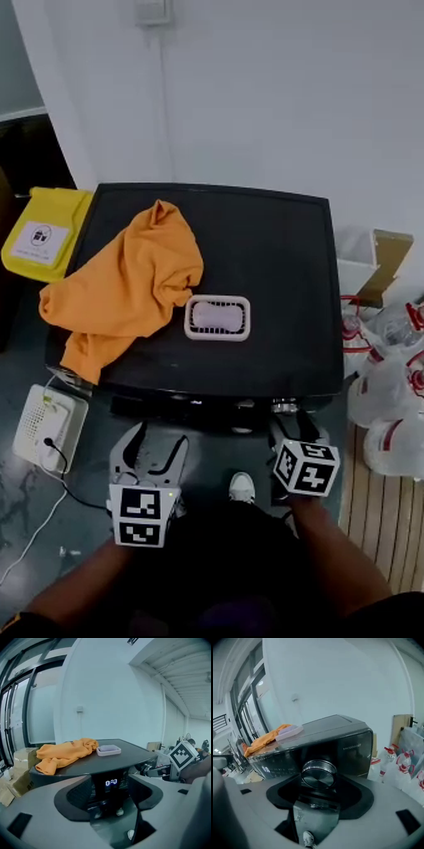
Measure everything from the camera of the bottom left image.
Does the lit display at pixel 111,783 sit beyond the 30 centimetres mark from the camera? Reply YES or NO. NO
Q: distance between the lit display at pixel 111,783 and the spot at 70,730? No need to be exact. 87 centimetres
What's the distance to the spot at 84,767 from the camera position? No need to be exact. 20 centimetres
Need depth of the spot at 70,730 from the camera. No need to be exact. 81 centimetres
